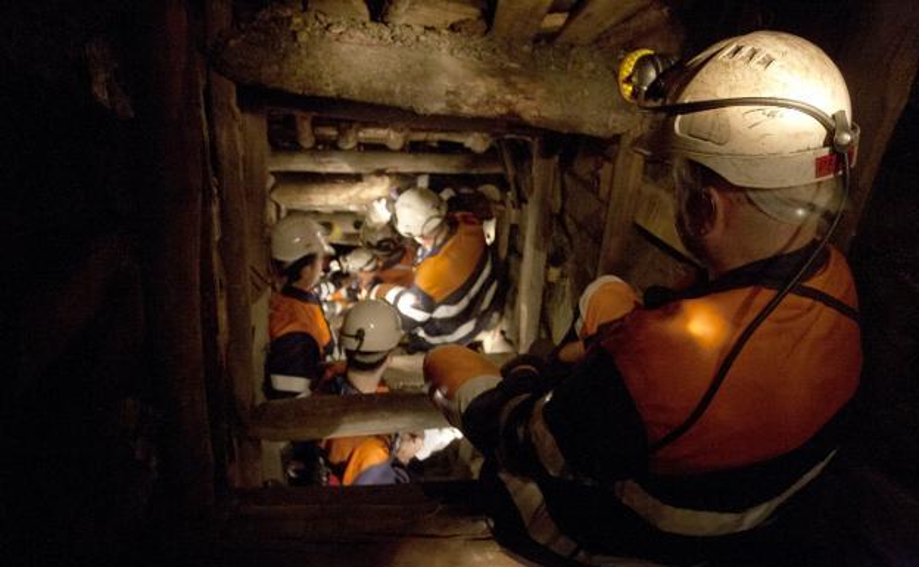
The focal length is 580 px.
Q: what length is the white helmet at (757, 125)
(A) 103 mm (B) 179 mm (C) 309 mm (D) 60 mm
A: (C) 309 mm
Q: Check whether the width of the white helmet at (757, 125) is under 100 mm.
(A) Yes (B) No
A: (B) No
